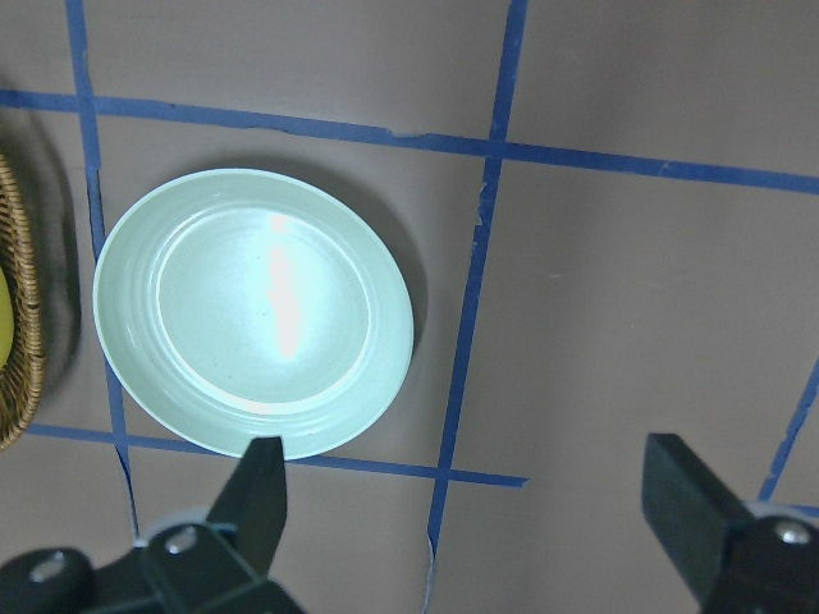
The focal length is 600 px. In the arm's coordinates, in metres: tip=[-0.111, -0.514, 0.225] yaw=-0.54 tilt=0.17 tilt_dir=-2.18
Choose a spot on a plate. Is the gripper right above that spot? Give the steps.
Plate: pixel (254, 314)
Where the gripper would land: (449, 233)
Gap right in the image: about -0.126 m
Gap up in the image: about -0.050 m
Image right, in the arm's axes = (cos(yaw), sin(yaw)) = (cos(-0.54), sin(-0.54)) = (0.858, -0.514)
Image up, in the arm's axes = (-sin(yaw), cos(yaw)) = (0.514, 0.858)
Move = gap right * image right + gap up * image up = -0.126 * (0.858, -0.514) + (-0.050) * (0.514, 0.858) = (-0.134, 0.022) m
Goal = tip + move = (-0.111, -0.514) + (-0.134, 0.022) = (-0.245, -0.492) m
Distance to move = sqrt((-0.134)^2 + 0.022^2) = 0.136 m
Lined up (within 0.02 m)? 0.136 >= 0.02, so no
